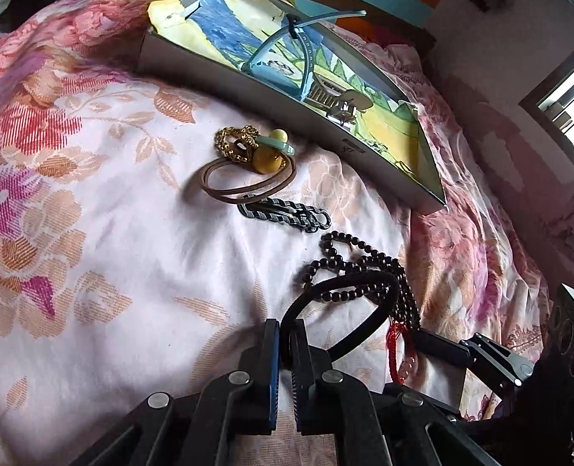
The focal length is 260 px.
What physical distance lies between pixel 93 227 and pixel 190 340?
0.185 feet

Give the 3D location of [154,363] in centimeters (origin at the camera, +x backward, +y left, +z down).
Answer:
(-7.3, 4.6, 4.4)

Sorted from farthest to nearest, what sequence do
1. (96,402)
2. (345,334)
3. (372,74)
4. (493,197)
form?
(493,197) > (372,74) > (345,334) > (96,402)

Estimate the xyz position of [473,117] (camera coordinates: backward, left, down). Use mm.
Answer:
(-1066, -1037, -687)

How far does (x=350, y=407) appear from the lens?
59 mm

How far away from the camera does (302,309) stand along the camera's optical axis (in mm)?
118

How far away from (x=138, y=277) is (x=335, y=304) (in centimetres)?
10.2

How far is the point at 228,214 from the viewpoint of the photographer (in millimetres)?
123

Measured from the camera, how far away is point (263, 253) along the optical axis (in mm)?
128

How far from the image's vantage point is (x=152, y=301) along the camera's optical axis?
3.27 inches

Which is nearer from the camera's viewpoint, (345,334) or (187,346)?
(187,346)

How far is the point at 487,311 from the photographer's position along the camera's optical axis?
254 mm

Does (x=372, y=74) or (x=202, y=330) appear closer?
(x=202, y=330)

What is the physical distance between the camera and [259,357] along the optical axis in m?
0.085

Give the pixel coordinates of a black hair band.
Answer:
(365,305)

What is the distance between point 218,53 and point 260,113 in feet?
0.267

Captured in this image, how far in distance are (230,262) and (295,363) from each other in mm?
52

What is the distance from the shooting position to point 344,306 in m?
0.141
